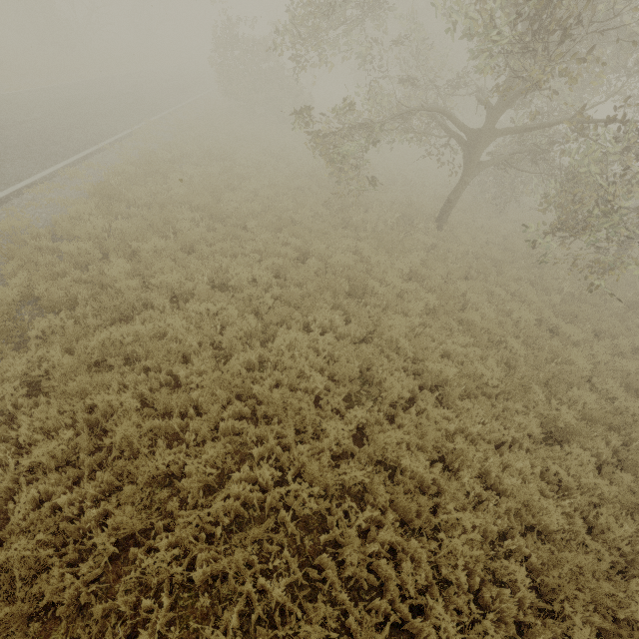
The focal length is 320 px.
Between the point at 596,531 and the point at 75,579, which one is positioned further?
the point at 596,531

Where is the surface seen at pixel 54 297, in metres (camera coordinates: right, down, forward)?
(-5.34, -0.45, 6.44)

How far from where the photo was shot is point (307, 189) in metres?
13.9

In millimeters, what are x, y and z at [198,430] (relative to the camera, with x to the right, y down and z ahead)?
(-1979, 1816, 5211)

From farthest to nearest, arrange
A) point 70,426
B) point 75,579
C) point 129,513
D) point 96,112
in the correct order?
point 96,112
point 70,426
point 129,513
point 75,579

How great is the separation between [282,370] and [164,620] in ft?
13.0

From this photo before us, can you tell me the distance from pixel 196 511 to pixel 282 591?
146 cm

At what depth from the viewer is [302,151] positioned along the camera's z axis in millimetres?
18703

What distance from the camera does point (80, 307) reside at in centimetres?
663

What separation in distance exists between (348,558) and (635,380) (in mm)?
8186

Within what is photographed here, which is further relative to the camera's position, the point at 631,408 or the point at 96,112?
the point at 96,112

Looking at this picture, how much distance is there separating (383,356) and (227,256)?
17.4 ft

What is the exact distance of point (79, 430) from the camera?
4.81m

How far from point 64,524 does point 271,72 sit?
26696 mm

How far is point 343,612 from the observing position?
4.00 meters

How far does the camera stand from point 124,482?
14.3 ft

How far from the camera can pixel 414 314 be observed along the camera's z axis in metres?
8.52

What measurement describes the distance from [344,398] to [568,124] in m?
8.71

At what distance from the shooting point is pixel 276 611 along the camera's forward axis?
377 centimetres

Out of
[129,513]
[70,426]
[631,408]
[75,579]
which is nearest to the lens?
[75,579]

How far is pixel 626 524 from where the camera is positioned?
16.6ft

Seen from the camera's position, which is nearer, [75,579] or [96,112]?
[75,579]

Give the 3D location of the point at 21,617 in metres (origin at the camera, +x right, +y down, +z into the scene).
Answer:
(-3.17, 3.17, 3.40)
